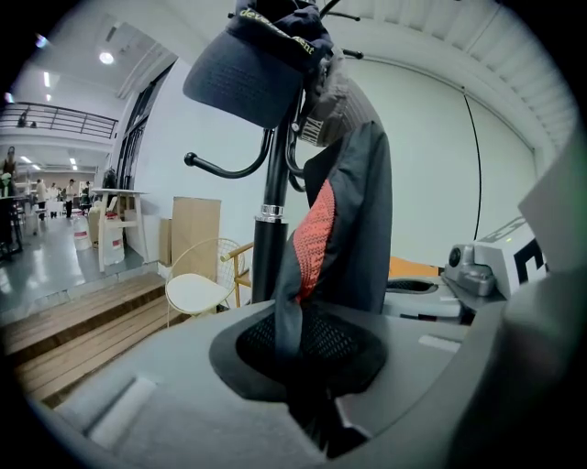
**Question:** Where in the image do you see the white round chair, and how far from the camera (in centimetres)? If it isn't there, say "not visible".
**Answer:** (198, 293), 67.4 cm

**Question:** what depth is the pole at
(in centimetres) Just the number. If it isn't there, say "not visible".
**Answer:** 19.1

